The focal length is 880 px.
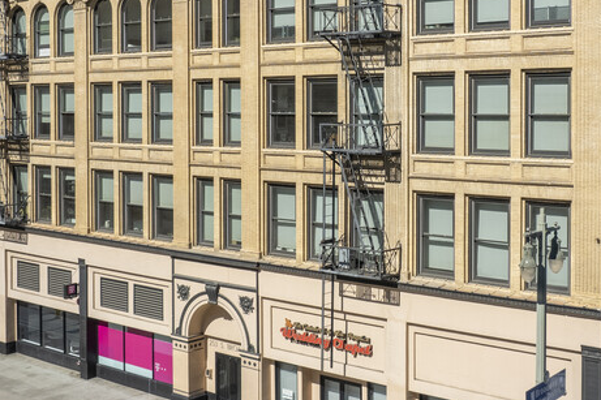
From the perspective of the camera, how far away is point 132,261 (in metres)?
33.8

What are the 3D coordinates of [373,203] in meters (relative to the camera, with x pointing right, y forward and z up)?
(2.22, 26.40, -0.09)

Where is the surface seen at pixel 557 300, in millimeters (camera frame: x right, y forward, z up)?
(6592, 22349, -2551)

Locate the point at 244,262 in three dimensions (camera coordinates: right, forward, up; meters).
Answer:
(-1.82, 29.59, -2.03)

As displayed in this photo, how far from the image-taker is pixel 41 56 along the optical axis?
37.1 meters

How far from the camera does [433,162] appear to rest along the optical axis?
81.1ft

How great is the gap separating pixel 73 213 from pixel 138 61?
763cm

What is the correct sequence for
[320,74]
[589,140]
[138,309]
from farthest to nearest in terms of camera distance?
[138,309] → [320,74] → [589,140]

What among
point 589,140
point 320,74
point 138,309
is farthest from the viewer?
point 138,309

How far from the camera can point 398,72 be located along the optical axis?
2514cm

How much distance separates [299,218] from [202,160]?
4.96 m

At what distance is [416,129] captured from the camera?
2504cm

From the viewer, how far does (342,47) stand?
26.2 m

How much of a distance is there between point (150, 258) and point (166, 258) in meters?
0.84

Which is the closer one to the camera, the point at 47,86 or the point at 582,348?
the point at 582,348

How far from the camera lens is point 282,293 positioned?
93.9 ft

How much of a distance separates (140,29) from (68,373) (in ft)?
46.9

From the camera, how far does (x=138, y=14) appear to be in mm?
33044

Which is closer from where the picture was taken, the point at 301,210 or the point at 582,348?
the point at 582,348

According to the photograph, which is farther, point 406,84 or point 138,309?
point 138,309

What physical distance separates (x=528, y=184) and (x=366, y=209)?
5.50 meters

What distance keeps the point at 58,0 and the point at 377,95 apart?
16.5 meters

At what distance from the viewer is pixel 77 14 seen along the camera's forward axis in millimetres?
34898
